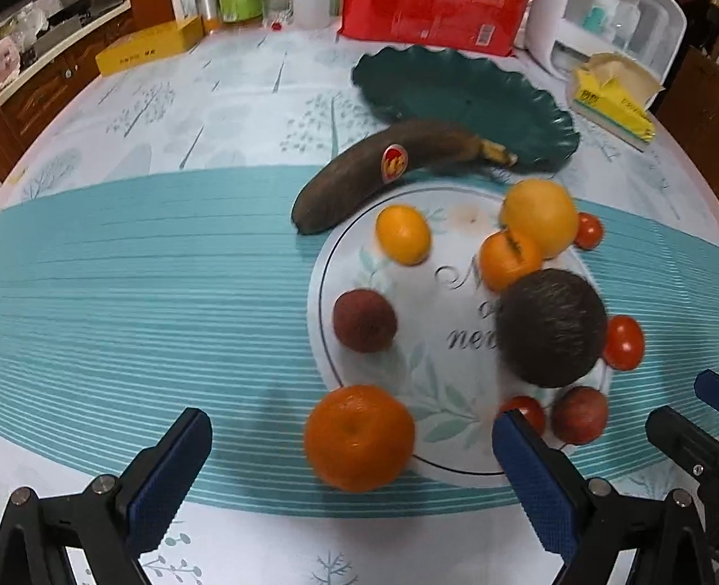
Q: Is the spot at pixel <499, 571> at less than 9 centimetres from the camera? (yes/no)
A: no
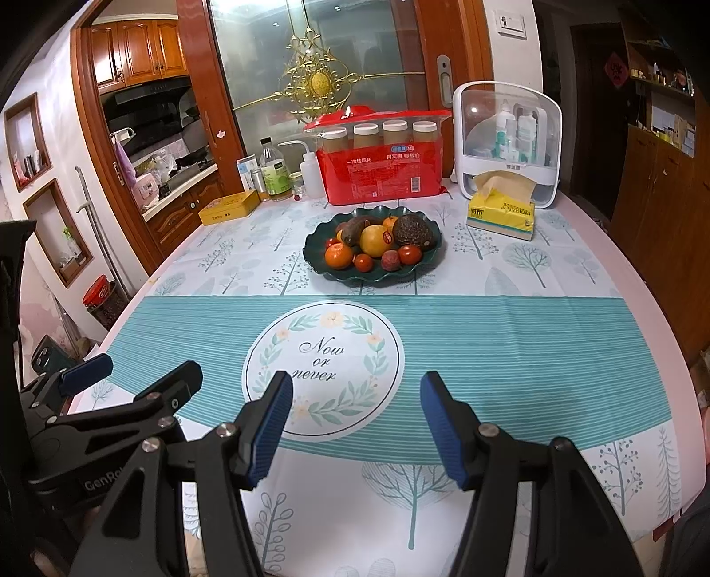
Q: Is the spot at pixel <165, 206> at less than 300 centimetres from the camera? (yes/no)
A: yes
